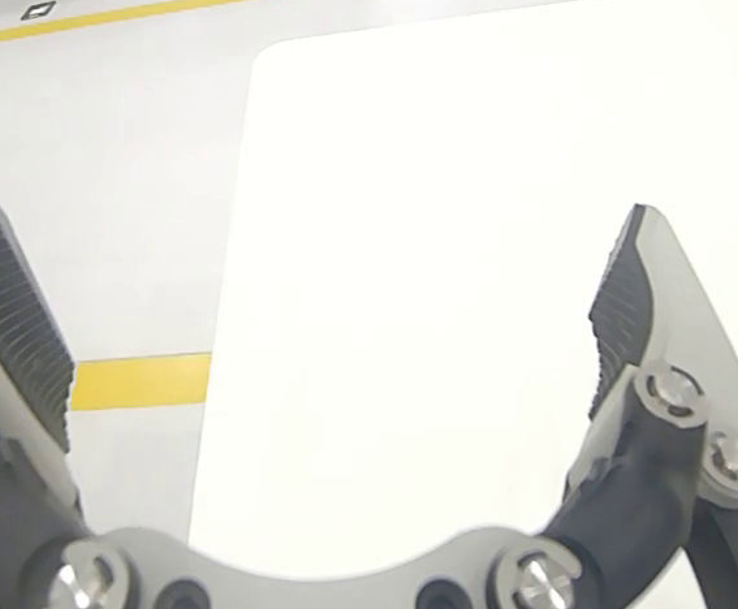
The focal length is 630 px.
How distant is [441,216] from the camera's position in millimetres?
375

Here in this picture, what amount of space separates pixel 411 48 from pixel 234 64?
1.481 meters

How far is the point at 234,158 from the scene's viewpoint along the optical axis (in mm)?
1541

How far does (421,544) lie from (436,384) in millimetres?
72

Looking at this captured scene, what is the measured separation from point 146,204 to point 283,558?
4.432ft

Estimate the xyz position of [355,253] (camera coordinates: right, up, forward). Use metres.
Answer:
(-0.008, 0.030, 0.368)

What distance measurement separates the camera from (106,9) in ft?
6.904

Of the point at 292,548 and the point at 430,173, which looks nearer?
the point at 292,548

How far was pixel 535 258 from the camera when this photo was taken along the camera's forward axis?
13.85 inches

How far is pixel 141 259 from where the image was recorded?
4.563ft

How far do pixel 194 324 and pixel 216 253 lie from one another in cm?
18.1

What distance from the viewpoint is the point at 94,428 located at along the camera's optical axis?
1153 mm

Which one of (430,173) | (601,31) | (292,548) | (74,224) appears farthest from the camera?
(74,224)

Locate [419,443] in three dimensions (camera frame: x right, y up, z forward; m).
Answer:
(0.023, -0.063, 0.305)

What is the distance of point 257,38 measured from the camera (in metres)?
1.853

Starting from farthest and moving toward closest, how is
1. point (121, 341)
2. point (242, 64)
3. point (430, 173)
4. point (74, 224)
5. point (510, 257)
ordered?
point (242, 64), point (74, 224), point (121, 341), point (430, 173), point (510, 257)

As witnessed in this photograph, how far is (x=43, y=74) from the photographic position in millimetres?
1894

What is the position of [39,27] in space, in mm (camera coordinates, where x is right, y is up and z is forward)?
(-1230, 1010, 2089)

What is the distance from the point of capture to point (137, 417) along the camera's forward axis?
1.159 metres

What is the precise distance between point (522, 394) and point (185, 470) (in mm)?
896

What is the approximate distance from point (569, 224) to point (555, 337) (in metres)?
0.074

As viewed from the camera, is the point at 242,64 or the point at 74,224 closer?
the point at 74,224

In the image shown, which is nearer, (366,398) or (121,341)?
(366,398)
